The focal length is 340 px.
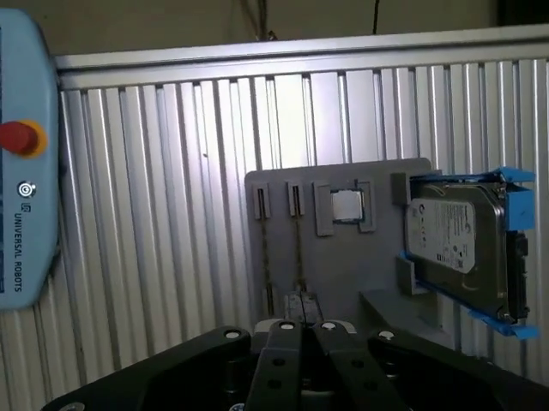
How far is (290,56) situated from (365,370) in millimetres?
350

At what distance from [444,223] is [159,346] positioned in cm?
32.0

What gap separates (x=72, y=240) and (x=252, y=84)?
0.857 ft

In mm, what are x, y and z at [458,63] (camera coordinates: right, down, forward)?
(204, -163, 373)

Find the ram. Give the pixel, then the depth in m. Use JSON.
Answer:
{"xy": [267, 252], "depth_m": 0.369}

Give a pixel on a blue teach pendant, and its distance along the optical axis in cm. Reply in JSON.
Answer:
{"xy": [26, 171], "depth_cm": 32.9}

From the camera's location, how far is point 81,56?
353mm

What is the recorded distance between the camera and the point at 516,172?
0.719 feet

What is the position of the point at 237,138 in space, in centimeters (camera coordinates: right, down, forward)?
(-4.1, -7.8, 36.9)

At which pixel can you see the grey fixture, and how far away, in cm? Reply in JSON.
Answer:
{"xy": [377, 274], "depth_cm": 37.8}

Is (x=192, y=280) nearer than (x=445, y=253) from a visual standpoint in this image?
No

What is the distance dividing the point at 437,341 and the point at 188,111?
31.6cm

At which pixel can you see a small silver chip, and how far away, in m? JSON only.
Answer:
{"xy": [345, 206], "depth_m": 0.363}

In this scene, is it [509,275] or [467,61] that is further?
[467,61]

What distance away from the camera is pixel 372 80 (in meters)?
0.370

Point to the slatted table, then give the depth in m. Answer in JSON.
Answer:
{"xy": [155, 215], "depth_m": 0.372}

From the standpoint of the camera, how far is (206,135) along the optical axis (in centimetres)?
36.7

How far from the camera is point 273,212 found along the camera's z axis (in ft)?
1.201

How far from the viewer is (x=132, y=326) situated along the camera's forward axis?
1.249 feet

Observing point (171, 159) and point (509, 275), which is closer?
point (509, 275)

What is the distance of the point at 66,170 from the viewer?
362mm

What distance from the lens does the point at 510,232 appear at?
0.754ft
